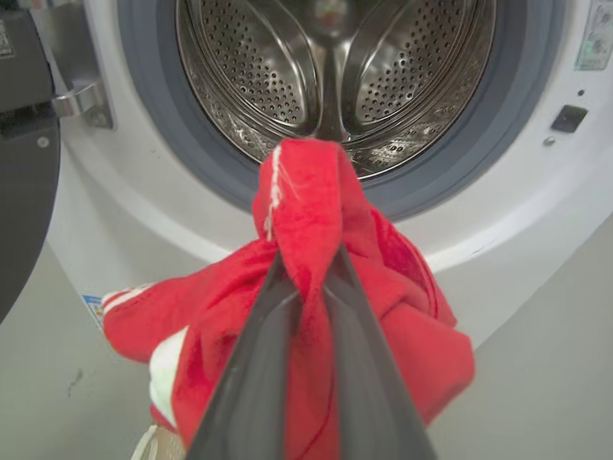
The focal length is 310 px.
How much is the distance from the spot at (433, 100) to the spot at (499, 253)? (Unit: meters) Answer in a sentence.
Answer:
The direct distance between the spot at (433, 100) and the spot at (499, 253) works out to 0.395 m.
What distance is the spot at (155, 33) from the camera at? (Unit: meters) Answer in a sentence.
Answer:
The spot at (155, 33) has a depth from the camera of 0.239 m.
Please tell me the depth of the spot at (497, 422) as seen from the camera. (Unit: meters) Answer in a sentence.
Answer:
The photo places the spot at (497, 422) at a depth of 0.522 m.
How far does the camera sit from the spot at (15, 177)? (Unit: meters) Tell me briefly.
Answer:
The spot at (15, 177) sits 0.234 m from the camera.
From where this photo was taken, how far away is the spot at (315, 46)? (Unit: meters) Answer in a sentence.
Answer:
The spot at (315, 46) has a depth from the camera of 0.572 m.
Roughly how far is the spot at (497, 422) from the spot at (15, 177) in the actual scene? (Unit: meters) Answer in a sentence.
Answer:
Taking depth into account, the spot at (497, 422) and the spot at (15, 177) are 0.718 m apart.
